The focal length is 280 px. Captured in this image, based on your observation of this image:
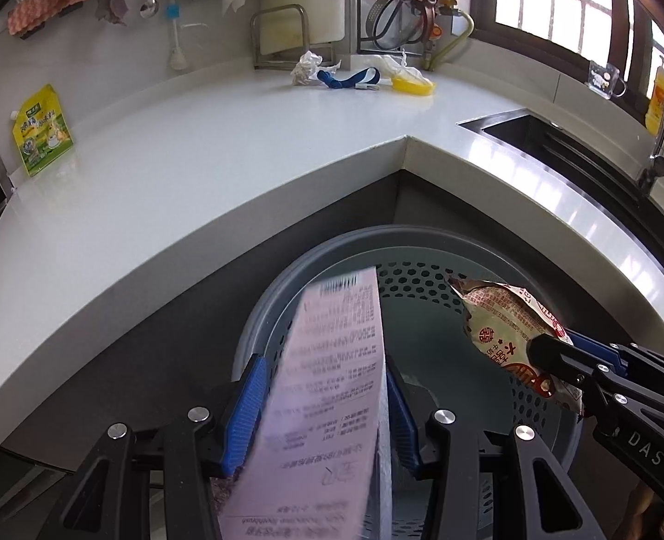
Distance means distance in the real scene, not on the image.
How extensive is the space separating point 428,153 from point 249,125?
17.6 centimetres

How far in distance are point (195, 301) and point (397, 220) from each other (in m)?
0.250

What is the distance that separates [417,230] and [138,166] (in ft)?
0.890

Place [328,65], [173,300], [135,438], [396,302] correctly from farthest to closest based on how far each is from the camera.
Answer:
[328,65]
[396,302]
[173,300]
[135,438]

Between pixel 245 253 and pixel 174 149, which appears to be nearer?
pixel 245 253

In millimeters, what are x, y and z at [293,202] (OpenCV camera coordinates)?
(-26, -46, 189)

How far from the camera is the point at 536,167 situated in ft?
0.733

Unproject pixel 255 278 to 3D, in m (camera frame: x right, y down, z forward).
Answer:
(-0.058, 0.006, 0.212)

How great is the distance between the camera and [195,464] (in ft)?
0.169

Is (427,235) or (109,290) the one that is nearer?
(109,290)

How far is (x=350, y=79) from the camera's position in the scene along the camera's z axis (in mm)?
364

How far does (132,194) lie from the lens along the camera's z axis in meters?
0.179

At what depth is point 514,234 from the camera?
21.0 cm

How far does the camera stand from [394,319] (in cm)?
32.4

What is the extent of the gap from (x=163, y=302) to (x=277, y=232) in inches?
3.56

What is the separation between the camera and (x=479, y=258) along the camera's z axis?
241 mm

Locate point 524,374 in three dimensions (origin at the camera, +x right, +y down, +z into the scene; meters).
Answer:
(0.113, 0.058, 0.128)

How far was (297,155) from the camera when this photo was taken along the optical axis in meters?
0.200

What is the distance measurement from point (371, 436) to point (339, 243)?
17.4 centimetres

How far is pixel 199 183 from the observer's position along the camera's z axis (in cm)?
17.9

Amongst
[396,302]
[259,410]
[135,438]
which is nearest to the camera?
[135,438]

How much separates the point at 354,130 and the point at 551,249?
20.1cm
